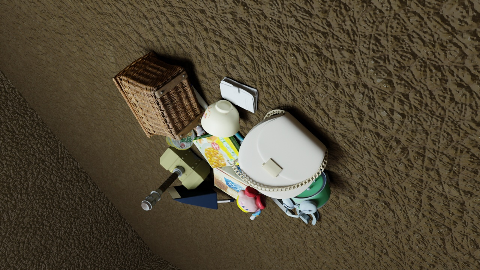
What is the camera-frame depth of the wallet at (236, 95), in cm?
97.2
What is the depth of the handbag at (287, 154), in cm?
92.9
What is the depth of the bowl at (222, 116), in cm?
101.3
